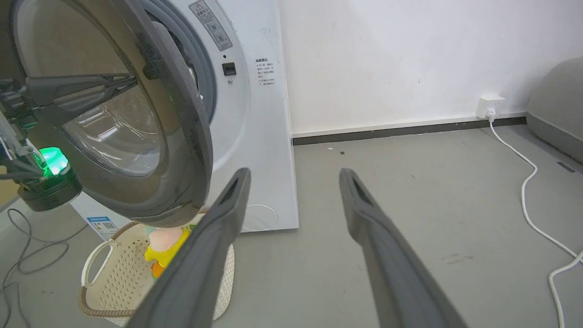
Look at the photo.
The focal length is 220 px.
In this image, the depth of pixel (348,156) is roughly 95.2 centimetres.
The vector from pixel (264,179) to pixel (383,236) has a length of 46.6 centimetres.
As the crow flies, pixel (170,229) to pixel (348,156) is 70.8 centimetres.
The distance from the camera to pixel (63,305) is 54.0 centimetres.
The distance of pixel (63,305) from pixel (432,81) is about 140.7 centimetres.
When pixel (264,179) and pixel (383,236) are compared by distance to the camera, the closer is pixel (383,236).
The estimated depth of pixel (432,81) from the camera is 88.9 centimetres.
